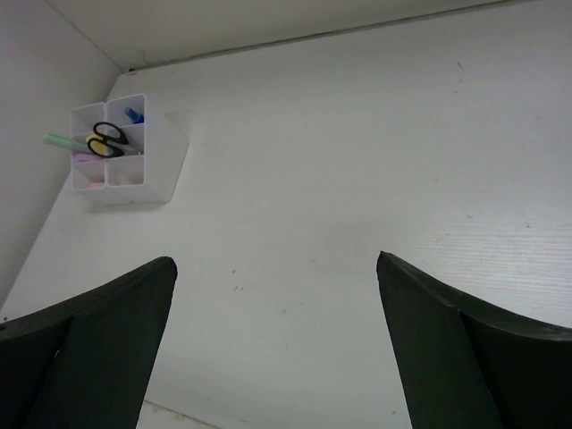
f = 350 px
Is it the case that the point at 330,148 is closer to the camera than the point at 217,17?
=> Yes.
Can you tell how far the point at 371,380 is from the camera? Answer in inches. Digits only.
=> 16.3
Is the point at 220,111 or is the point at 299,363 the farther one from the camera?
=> point at 220,111
